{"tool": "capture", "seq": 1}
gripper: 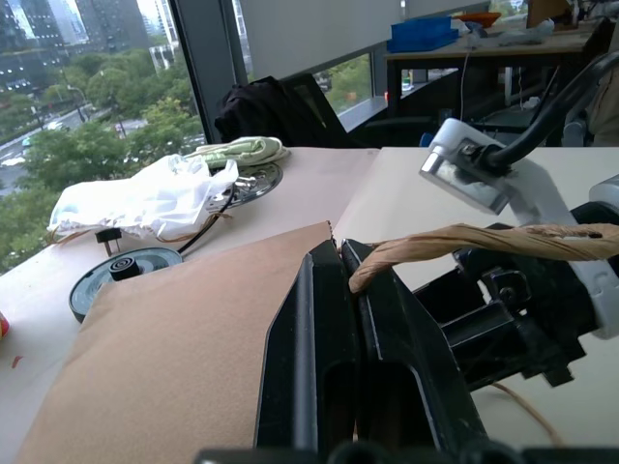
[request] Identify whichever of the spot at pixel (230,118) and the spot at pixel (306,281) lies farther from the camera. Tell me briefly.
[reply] The spot at pixel (230,118), I'd say.
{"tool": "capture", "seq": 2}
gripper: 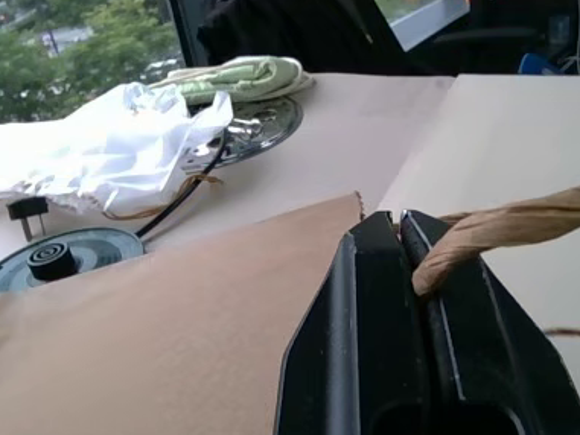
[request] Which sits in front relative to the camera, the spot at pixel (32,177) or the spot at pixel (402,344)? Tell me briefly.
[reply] The nearer one is the spot at pixel (402,344).
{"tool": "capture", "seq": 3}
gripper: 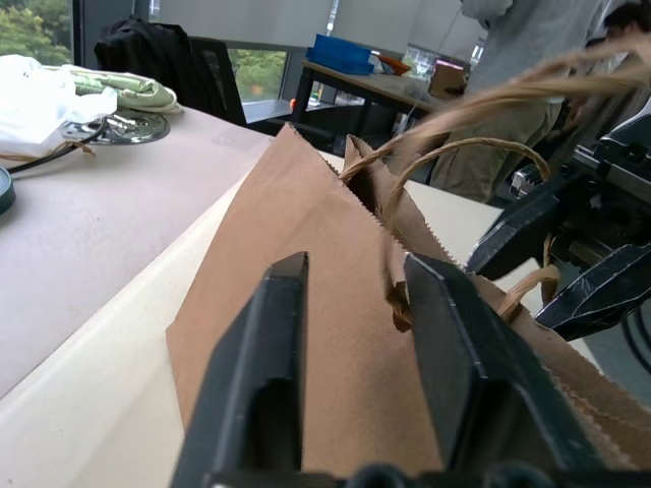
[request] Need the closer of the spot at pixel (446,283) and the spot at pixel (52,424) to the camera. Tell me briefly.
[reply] That would be the spot at pixel (446,283).
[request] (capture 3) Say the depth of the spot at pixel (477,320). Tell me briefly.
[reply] It's about 7 cm away.
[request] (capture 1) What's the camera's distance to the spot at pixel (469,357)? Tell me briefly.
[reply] I'd estimate 14 cm.
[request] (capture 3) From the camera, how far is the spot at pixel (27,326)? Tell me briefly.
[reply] Depth: 22 cm.
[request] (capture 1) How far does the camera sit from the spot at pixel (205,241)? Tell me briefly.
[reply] Roughly 49 cm.
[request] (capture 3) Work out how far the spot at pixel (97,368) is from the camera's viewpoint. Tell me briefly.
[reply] 21 cm from the camera.
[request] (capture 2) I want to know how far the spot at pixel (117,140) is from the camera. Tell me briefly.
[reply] The camera is 54 cm from the spot at pixel (117,140).
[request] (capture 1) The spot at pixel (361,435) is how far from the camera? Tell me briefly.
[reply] I'd say 7 cm.
